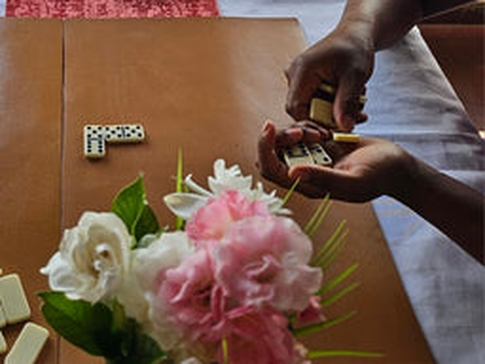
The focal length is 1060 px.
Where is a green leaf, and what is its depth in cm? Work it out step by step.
Location: (101, 332)
Edge pixels: (40, 296), (158, 361)
Apparent size = √((158 - 40)² + (361 - 296)²) = 135 px
True size ≈ 9.7 cm
Depth = focal length · true size / apparent size = 1060 · 9.7 / 135 = 76.2 cm
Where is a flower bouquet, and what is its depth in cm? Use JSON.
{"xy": [197, 315], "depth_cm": 68.3}
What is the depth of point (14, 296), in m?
0.97
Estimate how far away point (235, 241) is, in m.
0.69
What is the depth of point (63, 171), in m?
1.11
